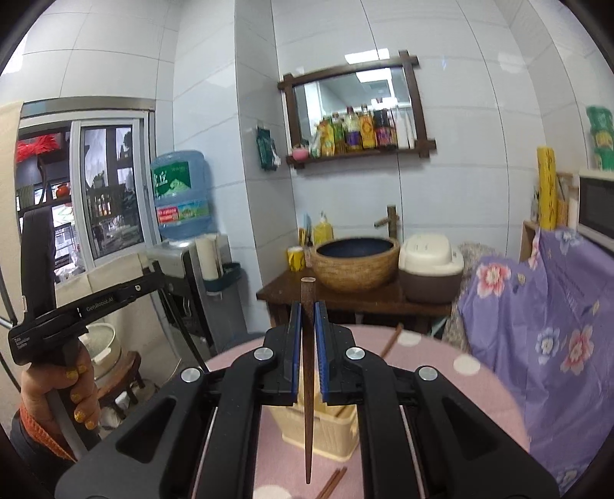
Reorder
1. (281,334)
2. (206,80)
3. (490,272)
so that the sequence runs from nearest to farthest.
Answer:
(281,334) < (490,272) < (206,80)

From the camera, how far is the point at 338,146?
3.519 ft

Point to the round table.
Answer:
[441,369]

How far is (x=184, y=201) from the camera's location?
88.1 centimetres

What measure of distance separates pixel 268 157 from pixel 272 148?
5.2 cm

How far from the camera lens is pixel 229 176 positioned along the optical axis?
98.2cm

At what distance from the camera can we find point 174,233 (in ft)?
3.00

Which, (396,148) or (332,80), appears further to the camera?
(332,80)

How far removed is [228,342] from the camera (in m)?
1.07

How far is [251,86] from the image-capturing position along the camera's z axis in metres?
0.94

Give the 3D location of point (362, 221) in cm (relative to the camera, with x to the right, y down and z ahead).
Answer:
(28.5, -13.8, 121.0)

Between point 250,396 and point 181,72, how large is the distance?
1564mm

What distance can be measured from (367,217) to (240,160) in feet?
2.25

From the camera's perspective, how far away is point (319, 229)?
1242 mm

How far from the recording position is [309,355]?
0.12 meters

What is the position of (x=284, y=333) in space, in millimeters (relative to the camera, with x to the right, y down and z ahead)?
(-10, 38, 99)

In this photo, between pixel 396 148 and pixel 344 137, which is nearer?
pixel 396 148

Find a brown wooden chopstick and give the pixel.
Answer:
[308, 403]

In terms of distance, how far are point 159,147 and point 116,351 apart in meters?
1.02
